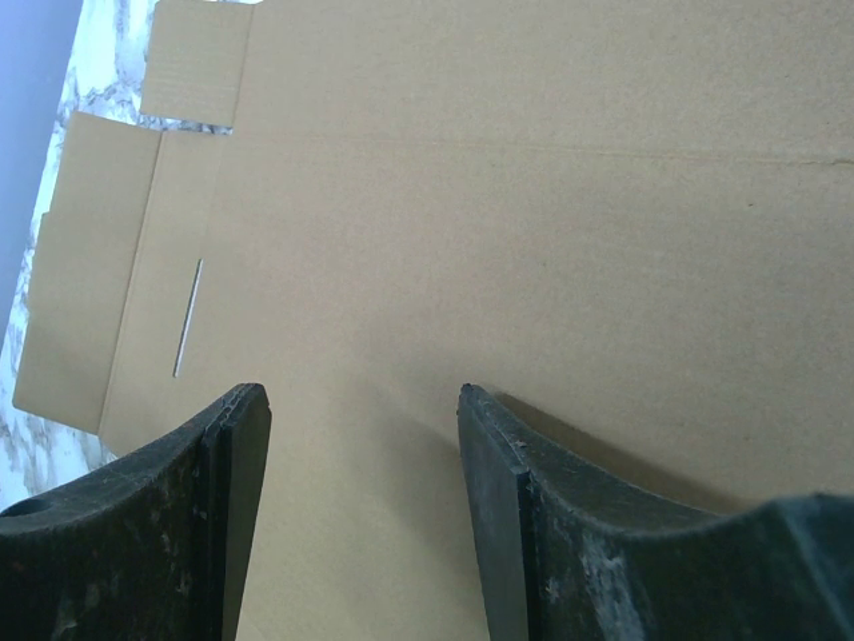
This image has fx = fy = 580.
**In the left-right direction, how far is the cardboard @ 573,203 from the fingers?**
0.051 m to the right

**How far forward is the cardboard @ 573,203, measured from the fingertips along where the gripper points?**
about 0.030 m

